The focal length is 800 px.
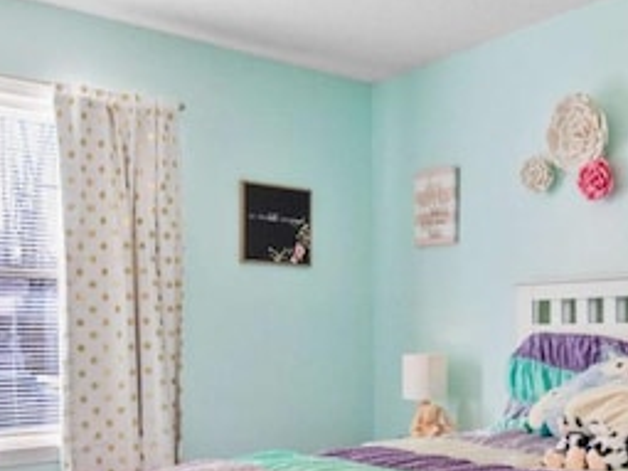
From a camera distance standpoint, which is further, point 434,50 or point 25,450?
point 434,50

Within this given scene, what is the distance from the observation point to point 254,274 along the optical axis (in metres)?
4.08

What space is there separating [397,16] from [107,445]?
225 centimetres

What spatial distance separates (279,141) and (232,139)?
0.26 meters

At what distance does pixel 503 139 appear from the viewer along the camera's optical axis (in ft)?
12.4

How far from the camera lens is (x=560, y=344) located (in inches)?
121

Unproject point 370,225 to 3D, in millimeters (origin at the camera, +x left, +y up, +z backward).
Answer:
(-331, 48, -4509)

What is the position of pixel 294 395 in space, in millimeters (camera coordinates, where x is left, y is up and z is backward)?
(94, -836, -4142)

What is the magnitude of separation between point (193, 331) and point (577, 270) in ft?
5.93

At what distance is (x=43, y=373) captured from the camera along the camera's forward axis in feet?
11.7

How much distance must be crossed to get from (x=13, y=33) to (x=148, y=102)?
0.57m

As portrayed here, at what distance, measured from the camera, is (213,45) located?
409 cm

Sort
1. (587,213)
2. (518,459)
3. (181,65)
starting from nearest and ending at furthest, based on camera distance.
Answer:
(518,459)
(587,213)
(181,65)

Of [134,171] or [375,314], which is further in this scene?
[375,314]

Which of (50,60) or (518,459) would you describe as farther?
(50,60)

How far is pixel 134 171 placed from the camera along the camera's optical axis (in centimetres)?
375

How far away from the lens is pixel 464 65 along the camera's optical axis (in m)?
4.04

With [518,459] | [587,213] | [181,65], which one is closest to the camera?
[518,459]

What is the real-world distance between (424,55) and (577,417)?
232cm

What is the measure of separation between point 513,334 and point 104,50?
2203 mm

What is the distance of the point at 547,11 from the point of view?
3.51 meters

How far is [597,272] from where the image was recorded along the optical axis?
10.6 feet

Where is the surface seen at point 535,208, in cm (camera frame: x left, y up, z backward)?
(-102, 13, -358)
